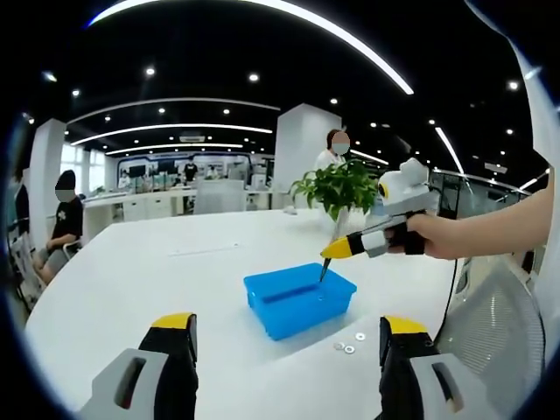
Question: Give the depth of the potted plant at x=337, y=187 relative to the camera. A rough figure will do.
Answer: Roughly 0.70 m.

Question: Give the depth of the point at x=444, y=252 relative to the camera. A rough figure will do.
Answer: Roughly 0.18 m.

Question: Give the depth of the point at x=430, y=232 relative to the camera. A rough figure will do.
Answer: Roughly 0.19 m.

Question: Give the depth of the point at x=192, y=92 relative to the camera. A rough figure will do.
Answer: Roughly 2.40 m.

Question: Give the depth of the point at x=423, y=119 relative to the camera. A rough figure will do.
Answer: Roughly 2.40 m.

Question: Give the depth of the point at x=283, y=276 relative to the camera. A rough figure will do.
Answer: Roughly 0.34 m.

